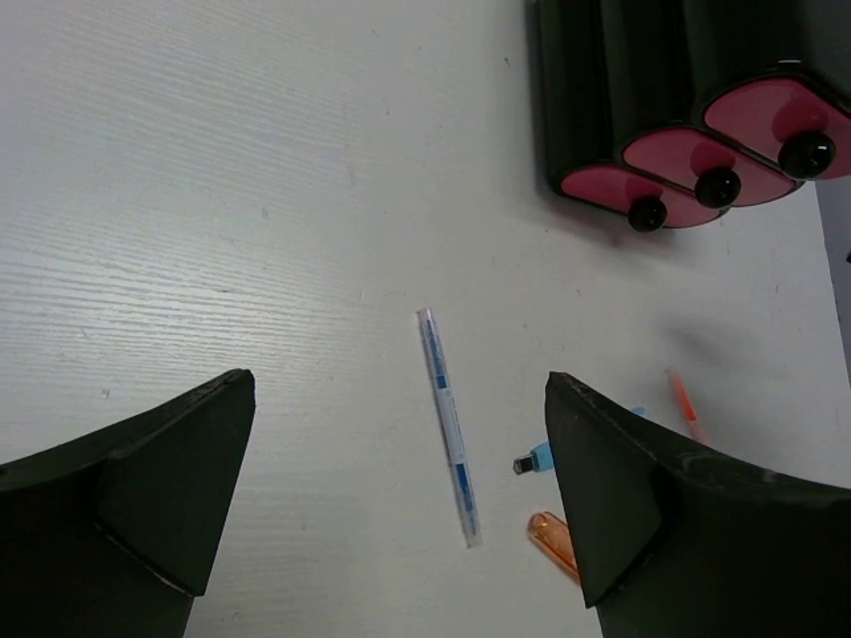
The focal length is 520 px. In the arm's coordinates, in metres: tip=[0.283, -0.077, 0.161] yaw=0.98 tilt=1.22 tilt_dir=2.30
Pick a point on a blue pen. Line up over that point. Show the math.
Blue pen: at (447, 412)
Where the gripper would land: (247, 417)
Error right in the image ≈ 0.125 m
Error up in the image ≈ 0.009 m
Image right, in the arm's axes = (cos(yaw), sin(yaw)) = (cos(0.98), sin(0.98)) = (0.557, 0.830)
Image up, in the arm's axes = (-sin(yaw), cos(yaw)) = (-0.830, 0.557)
Move = error right × image right + error up × image up = 0.125 × (0.557, 0.830) + 0.009 × (-0.830, 0.557) = (0.062, 0.109) m
New position = tip + move = (0.283, -0.077) + (0.062, 0.109) = (0.345, 0.032) m
Distance to move = √(0.062² + 0.109²) = 0.125 m
Already lined up (within 0.02 m)? 0.125 ≥ 0.02, so no
